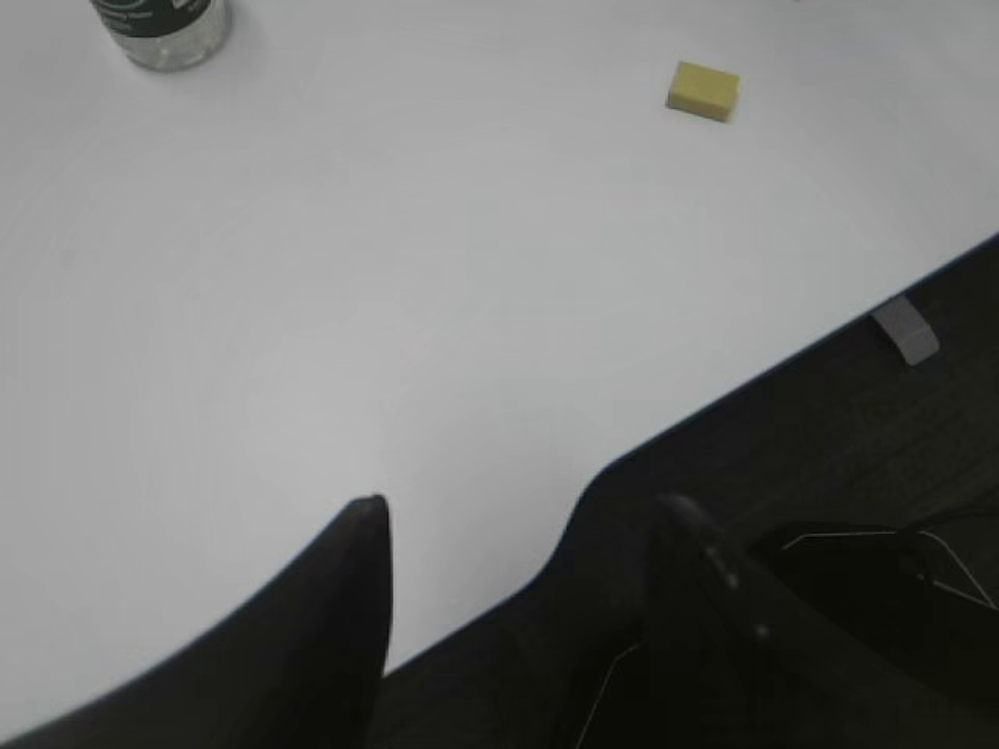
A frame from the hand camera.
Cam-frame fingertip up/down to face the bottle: Up.
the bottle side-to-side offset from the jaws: Left: 16.4 cm.
